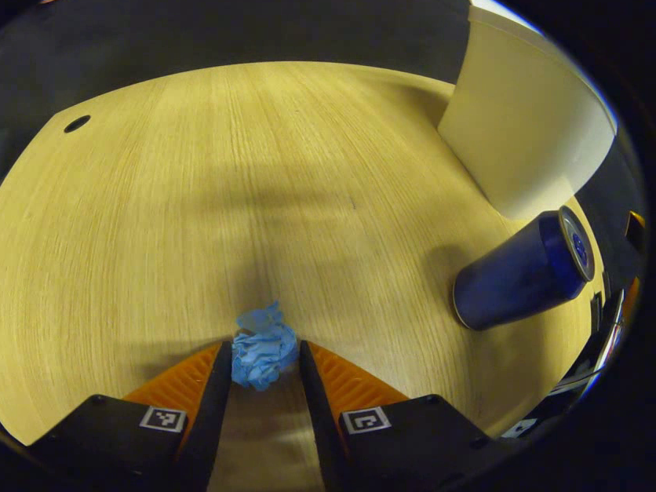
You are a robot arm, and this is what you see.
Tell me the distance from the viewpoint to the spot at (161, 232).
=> I'd estimate 17.4 centimeters.
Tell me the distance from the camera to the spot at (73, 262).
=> About 13.7 centimeters.
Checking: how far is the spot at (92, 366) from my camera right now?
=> That's 10.5 centimeters.
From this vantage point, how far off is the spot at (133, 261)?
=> I'd say 15.6 centimeters.
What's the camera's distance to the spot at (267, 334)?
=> Roughly 14.8 centimeters from the viewpoint.
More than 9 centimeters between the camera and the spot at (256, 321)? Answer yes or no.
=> Yes
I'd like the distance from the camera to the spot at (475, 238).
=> About 24.1 centimeters from the camera.
